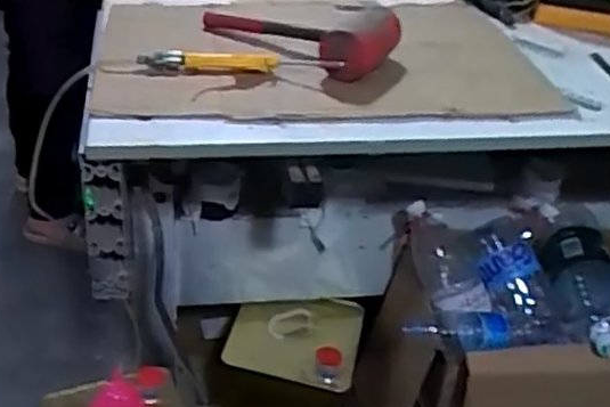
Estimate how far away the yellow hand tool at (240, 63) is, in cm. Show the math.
Edge pixels: (136, 60), (342, 62)
Actual size across the view ~ 28.8 cm
Size in pixels = sqrt((342 - 136)**2 + (62 - 60)**2) = 206 px
Focal length ~ 750 px
Distance from the camera = focal length * actual size / size in pixels = 750 * 28.8 / 206 = 104.9 cm
